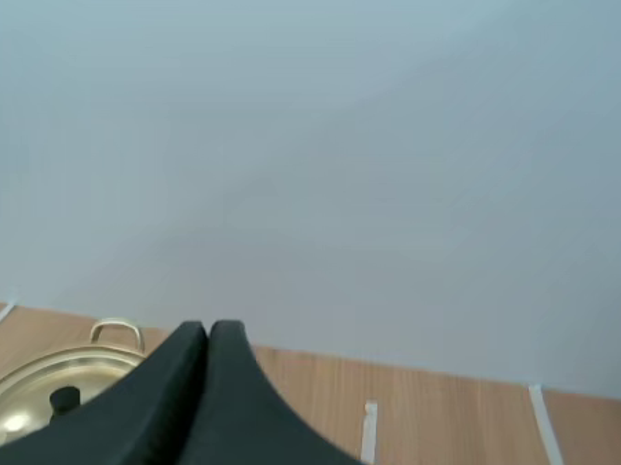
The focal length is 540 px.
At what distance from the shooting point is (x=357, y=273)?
541 millimetres

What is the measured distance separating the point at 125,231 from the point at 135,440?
53.0 cm

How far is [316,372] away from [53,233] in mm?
329

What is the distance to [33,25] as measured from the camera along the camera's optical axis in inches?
18.12

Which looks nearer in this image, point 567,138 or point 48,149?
point 567,138

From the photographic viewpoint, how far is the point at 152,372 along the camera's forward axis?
8.7 cm

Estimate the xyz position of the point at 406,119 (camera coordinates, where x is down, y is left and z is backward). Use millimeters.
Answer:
(-97, -81, -456)

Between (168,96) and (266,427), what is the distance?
451 millimetres

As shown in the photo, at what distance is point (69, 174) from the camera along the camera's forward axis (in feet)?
1.76

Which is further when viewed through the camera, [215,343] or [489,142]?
[489,142]

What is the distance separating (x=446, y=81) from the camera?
436mm

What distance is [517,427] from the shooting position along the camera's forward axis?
0.53 meters

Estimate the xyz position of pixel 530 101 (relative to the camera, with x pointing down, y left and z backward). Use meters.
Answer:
(-0.106, -0.176, -0.435)

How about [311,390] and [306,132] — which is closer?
[306,132]

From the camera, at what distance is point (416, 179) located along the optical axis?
482 mm

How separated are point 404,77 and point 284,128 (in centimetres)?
11.3

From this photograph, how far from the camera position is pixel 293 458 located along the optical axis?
6.2 centimetres

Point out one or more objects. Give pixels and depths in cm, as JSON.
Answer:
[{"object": "pot", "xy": [40, 403], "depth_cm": 42.4}]
